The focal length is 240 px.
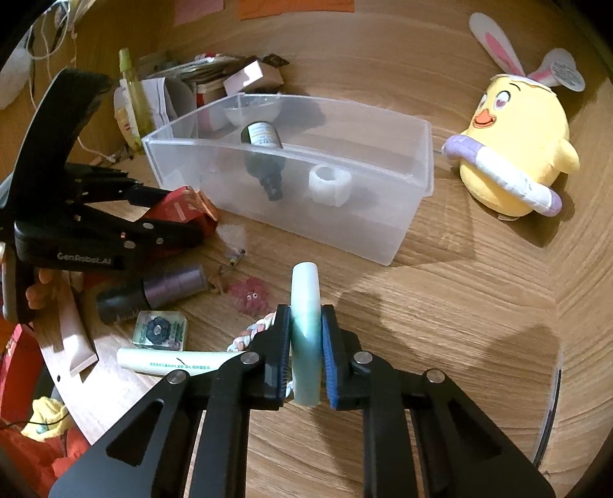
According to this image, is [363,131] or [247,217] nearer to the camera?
[247,217]

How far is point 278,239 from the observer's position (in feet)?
0.625

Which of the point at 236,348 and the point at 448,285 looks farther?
the point at 448,285

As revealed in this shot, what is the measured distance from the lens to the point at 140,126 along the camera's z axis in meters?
0.300

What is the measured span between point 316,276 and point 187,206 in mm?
116

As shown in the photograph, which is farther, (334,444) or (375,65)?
(375,65)

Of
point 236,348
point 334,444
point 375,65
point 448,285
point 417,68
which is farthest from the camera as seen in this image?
point 375,65

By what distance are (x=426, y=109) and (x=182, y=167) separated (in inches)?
13.26

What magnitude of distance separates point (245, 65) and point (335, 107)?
0.177 meters

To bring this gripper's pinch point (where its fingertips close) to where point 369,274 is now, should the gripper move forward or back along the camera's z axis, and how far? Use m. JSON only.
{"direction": "forward", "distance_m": 0.038}

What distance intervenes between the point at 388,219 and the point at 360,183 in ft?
0.098

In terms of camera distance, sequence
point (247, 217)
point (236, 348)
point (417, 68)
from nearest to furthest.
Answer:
point (236, 348)
point (247, 217)
point (417, 68)

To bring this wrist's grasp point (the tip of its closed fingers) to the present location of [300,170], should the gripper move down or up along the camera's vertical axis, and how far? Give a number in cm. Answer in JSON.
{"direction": "up", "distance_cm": 8.8}

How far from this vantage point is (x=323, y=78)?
302mm

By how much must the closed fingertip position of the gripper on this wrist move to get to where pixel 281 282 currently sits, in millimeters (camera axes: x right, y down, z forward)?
(-16, -17, 34)

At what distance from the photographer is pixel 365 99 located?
0.992 ft

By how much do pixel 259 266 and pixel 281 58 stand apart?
0.338 meters

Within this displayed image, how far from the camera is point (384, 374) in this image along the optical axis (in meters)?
0.065

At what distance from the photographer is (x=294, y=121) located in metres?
0.269

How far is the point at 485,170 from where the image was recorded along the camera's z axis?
0.517 feet

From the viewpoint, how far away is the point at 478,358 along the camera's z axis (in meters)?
0.117

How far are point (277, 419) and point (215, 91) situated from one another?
0.424 m

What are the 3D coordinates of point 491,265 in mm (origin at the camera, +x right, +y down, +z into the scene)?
(174, 10, 167)

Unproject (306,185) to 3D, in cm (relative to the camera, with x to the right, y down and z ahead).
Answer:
(0.2, -4.5, 14.8)

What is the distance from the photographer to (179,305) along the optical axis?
15.1cm

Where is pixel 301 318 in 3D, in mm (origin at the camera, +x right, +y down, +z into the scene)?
(0, 28, 101)

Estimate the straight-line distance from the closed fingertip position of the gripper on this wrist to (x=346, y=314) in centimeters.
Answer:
3.2
